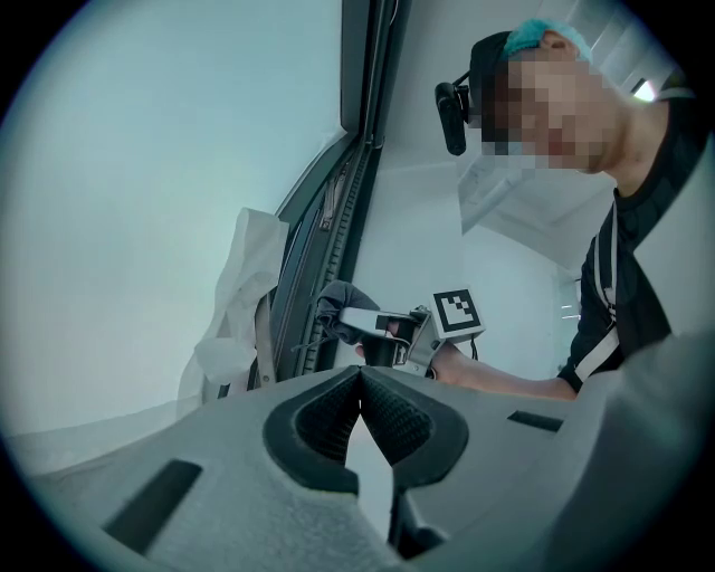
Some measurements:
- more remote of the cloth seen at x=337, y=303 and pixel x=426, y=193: Pixel x=426, y=193.
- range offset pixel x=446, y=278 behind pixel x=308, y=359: 0.094 metres.
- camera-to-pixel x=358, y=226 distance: 0.363 metres.
